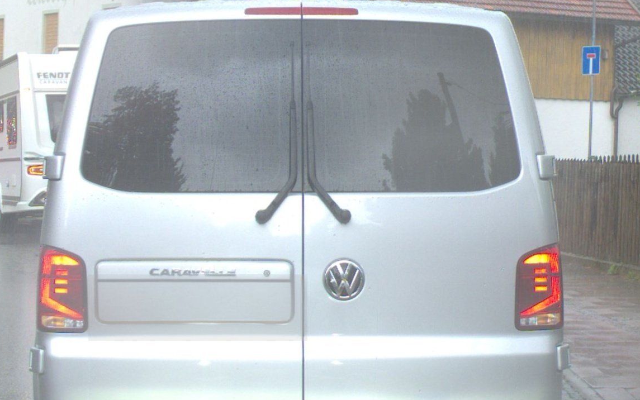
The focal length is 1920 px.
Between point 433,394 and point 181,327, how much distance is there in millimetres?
845

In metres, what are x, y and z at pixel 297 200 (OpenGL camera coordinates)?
(-0.07, 0.00, -6.32)

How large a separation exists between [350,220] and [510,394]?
0.77 metres

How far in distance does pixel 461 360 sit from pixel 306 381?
0.51 m

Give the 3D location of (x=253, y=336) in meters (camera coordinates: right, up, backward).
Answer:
(-0.22, -0.44, -6.21)

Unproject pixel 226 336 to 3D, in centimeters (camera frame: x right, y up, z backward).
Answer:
(-30, -44, -623)

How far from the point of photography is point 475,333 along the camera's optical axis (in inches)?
246

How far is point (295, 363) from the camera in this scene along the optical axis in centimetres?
623

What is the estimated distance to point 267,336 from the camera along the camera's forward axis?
621cm

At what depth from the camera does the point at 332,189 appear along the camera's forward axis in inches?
248

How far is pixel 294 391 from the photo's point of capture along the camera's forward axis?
6224 millimetres

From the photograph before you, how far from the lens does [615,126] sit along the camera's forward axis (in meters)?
51.9

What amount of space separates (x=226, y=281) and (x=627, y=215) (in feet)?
43.7

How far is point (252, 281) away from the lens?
6196mm

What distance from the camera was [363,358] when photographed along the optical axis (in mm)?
6232

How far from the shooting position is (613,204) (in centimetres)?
1955
